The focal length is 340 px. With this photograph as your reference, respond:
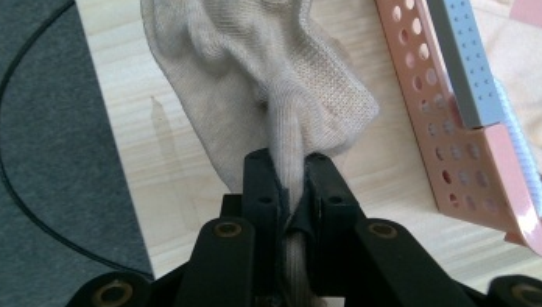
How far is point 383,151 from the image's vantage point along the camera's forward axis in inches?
9.16

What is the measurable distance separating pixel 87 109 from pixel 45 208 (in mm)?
258

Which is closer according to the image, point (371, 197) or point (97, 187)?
point (371, 197)

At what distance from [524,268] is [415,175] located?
101 mm

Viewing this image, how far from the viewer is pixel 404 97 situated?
0.24 m

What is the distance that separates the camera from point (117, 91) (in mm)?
214

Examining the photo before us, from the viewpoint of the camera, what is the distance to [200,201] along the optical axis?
216mm

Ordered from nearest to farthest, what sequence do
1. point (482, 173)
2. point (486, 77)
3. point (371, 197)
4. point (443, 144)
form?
1. point (486, 77)
2. point (482, 173)
3. point (443, 144)
4. point (371, 197)

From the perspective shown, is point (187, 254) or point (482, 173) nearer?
point (482, 173)

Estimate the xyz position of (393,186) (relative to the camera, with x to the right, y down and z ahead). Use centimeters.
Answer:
(8.3, 2.2, 23.2)

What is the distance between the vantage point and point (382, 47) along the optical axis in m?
0.24

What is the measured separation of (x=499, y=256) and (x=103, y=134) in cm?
81.4

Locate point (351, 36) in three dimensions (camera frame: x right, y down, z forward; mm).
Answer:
(54, -79, 234)

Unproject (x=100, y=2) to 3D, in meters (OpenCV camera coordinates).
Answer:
(-0.111, -0.098, 0.215)

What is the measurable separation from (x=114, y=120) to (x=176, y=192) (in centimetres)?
6.1

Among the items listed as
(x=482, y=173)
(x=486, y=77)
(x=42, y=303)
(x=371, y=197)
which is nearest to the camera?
(x=486, y=77)

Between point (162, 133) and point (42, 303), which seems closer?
point (162, 133)

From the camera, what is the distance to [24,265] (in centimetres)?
77.2

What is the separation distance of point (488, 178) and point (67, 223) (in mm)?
874

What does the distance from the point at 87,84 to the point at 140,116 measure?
0.72m

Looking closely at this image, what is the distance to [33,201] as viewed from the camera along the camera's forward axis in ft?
2.57

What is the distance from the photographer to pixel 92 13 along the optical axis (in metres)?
0.21

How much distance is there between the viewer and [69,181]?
2.610ft
